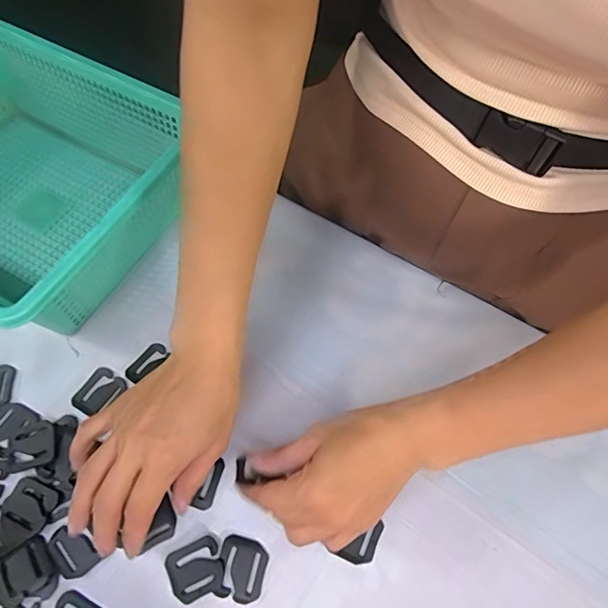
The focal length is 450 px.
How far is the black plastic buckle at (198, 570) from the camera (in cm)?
32.0
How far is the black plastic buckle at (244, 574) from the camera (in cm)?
32.1
